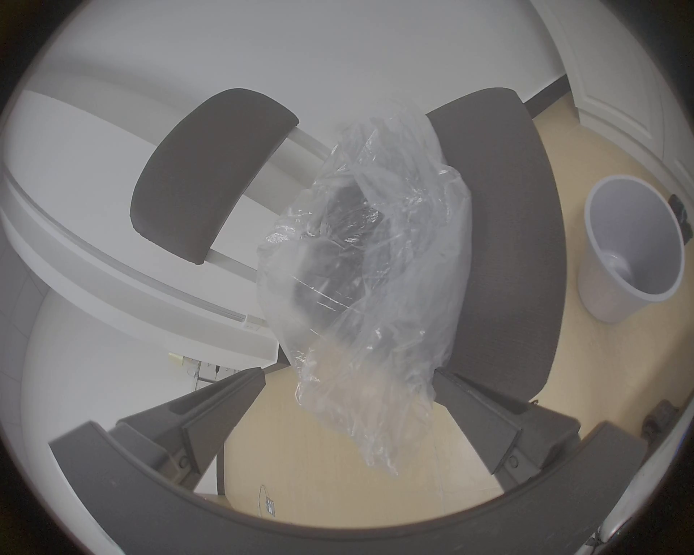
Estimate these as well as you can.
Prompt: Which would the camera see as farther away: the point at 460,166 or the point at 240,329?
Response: the point at 240,329

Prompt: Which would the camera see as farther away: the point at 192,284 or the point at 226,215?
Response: the point at 192,284

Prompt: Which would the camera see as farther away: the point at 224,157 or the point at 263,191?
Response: the point at 263,191

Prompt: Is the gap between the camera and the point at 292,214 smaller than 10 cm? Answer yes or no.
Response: no

